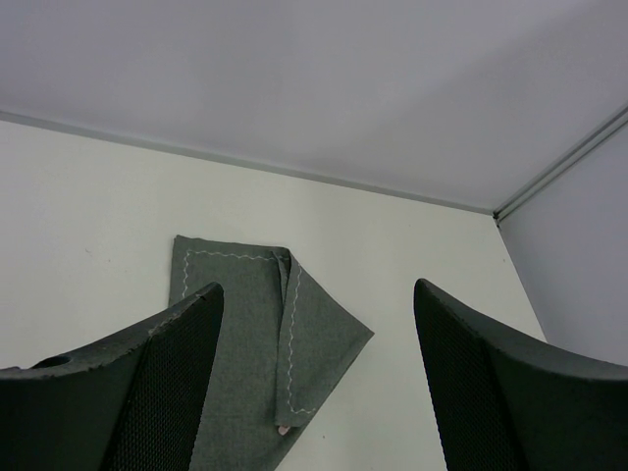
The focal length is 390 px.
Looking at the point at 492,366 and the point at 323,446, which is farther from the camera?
the point at 323,446

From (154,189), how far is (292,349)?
356mm

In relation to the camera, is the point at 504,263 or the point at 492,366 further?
the point at 504,263

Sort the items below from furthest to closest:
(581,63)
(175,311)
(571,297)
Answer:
(571,297), (581,63), (175,311)

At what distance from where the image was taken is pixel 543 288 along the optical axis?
0.939 m

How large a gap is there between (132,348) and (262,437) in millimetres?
498

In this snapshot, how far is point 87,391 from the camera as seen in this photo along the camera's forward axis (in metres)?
0.063

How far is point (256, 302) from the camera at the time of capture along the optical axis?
0.616 m

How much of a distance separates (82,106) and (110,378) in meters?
0.709

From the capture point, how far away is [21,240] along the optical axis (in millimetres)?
527

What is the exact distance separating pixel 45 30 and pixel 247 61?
0.278 meters

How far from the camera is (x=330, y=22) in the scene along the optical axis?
22.57 inches

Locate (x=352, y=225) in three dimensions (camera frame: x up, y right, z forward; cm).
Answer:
(2.6, 6.9, 79.5)

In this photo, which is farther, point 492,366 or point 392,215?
point 392,215

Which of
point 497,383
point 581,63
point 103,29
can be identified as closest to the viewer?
point 497,383

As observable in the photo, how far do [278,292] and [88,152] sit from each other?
1.303ft

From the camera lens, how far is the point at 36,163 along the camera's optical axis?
0.595 m

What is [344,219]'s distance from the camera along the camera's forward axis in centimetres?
79.5

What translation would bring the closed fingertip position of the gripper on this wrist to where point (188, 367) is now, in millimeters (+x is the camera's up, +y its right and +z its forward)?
(-19, -36, -39)

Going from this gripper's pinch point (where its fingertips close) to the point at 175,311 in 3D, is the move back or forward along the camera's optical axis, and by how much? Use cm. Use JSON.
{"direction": "back", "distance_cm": 3.9}

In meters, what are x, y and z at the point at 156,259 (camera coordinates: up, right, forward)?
(-0.034, -0.251, 0.590)

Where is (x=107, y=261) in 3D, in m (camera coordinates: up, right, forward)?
(-0.035, -0.310, 0.559)

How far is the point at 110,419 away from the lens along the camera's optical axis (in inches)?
2.75

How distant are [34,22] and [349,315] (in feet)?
2.063

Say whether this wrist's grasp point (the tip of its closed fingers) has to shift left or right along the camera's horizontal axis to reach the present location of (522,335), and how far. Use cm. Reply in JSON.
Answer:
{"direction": "right", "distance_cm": 5.2}

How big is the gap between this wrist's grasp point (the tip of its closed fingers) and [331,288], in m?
0.546

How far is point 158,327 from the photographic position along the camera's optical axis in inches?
3.80
